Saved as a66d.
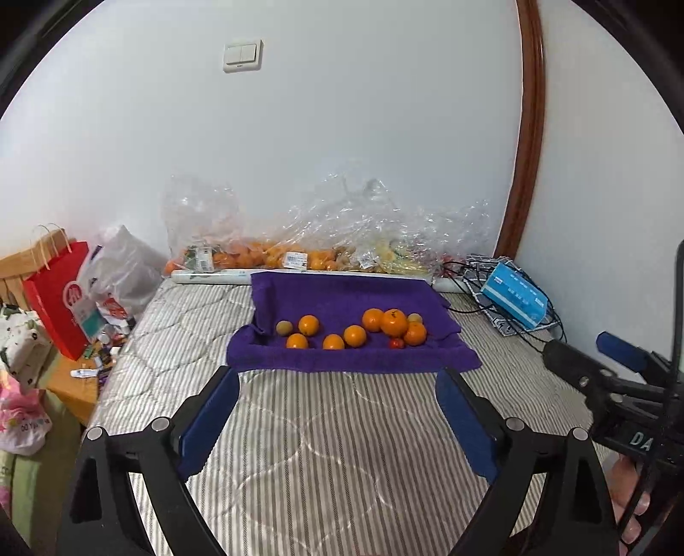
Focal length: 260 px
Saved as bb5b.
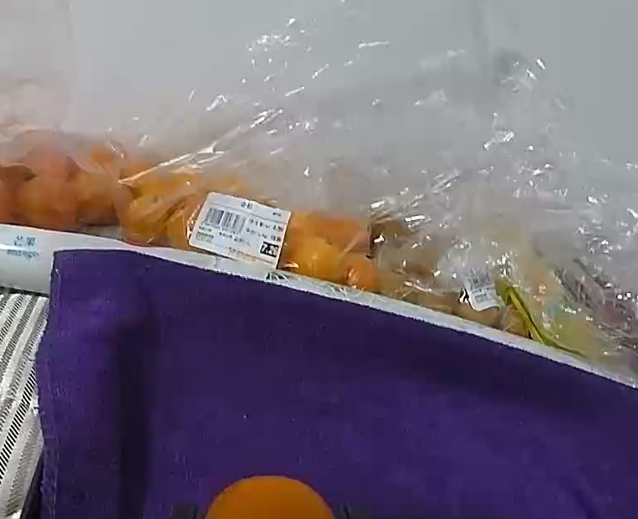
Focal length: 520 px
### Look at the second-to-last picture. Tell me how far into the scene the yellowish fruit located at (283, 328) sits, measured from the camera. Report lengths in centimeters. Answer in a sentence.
The yellowish fruit located at (283, 328) lies at roughly 40.8 centimetres from the camera.

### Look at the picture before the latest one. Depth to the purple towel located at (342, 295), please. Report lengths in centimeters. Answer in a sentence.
From where the picture was taken, the purple towel located at (342, 295) is about 52.0 centimetres away.

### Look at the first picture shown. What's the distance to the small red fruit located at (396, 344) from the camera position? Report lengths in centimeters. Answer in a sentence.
The z-distance from the camera to the small red fruit located at (396, 344) is 40.0 centimetres.

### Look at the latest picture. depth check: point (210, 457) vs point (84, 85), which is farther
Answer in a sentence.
Looking at point (210, 457) and point (84, 85), the one further back is point (84, 85).

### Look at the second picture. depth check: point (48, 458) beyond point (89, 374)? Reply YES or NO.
NO

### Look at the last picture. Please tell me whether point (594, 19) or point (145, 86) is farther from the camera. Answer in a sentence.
Measured from the camera, the farther of point (594, 19) and point (145, 86) is point (594, 19).

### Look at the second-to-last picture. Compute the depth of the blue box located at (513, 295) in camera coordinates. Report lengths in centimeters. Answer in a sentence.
The estimated depth of the blue box located at (513, 295) from the camera is 47.2 centimetres.

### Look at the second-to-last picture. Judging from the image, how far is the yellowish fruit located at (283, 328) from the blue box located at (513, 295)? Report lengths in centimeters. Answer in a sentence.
The straight-line distance between the yellowish fruit located at (283, 328) and the blue box located at (513, 295) is 46.9 centimetres.

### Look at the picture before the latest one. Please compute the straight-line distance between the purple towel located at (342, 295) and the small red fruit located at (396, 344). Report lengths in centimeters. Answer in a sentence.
Measured in 3D, the distance from the purple towel located at (342, 295) to the small red fruit located at (396, 344) is 16.4 centimetres.

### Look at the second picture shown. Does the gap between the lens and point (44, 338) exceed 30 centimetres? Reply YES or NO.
NO

